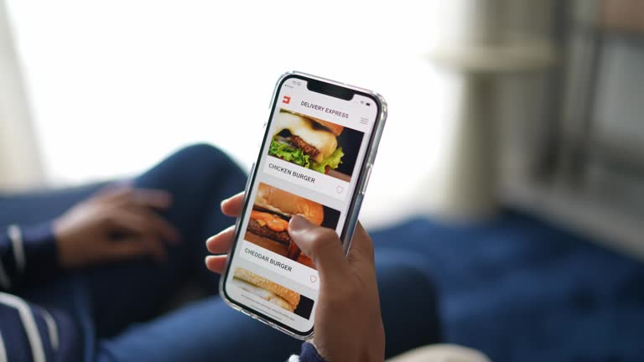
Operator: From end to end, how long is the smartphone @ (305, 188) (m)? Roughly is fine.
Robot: About 0.14 m.
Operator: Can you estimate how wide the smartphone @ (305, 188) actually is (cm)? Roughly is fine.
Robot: Close to 6 cm.
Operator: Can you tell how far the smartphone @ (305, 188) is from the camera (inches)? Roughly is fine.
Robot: 20 in, roughly.
